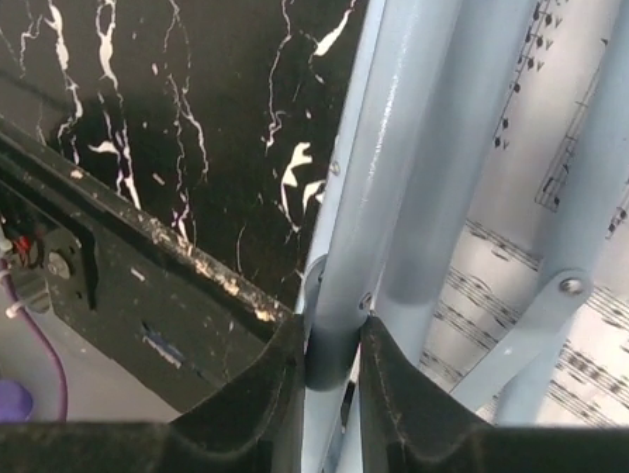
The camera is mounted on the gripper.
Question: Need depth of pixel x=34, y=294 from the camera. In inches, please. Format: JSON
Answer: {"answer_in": 17.1}

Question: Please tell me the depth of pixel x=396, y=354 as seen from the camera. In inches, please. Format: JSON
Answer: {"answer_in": 4.4}

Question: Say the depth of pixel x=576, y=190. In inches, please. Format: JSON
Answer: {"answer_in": 5.7}

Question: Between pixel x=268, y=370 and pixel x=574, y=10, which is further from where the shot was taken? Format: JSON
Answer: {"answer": "pixel x=574, y=10"}

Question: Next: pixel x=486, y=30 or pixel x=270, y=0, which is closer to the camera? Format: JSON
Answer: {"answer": "pixel x=486, y=30"}

